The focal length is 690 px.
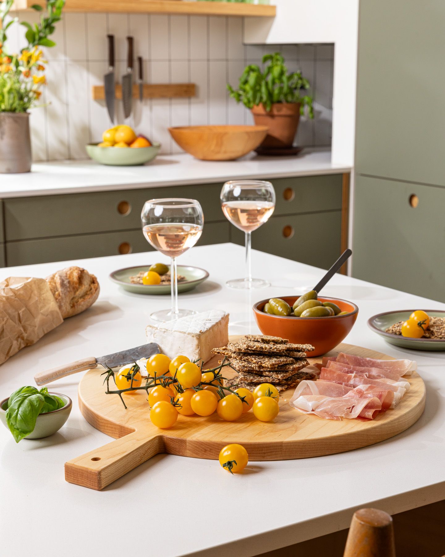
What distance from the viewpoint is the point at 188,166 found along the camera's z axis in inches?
125

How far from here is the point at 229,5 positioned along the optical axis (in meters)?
3.31

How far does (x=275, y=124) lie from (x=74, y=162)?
104cm

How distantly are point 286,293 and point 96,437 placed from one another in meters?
0.69

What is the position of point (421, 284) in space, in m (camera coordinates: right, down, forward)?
(0.82, 0.02, 2.84)

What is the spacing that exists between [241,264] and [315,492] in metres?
1.05

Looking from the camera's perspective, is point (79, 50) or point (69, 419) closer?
point (69, 419)

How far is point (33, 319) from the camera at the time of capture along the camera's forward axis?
1.15m

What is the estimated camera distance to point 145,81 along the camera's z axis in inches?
137

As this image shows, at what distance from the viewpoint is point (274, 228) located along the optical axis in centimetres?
304

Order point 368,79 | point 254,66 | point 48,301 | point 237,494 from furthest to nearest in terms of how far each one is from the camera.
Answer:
1. point 254,66
2. point 368,79
3. point 48,301
4. point 237,494

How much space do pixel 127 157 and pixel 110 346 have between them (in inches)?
82.1

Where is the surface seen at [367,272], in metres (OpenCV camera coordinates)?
(0.66, -0.03, 3.12)

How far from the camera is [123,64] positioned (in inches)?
134

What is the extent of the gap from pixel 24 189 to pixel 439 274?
164 cm

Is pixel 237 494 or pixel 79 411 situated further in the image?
pixel 79 411

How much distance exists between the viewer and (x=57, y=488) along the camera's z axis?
2.29 ft

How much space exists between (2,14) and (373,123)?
164 centimetres

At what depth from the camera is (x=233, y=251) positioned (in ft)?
6.13

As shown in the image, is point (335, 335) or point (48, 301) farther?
point (48, 301)

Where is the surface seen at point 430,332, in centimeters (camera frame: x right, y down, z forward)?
(34, 9, 112)

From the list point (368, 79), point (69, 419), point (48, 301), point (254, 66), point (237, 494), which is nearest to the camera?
point (237, 494)

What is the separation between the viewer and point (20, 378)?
1.01 meters
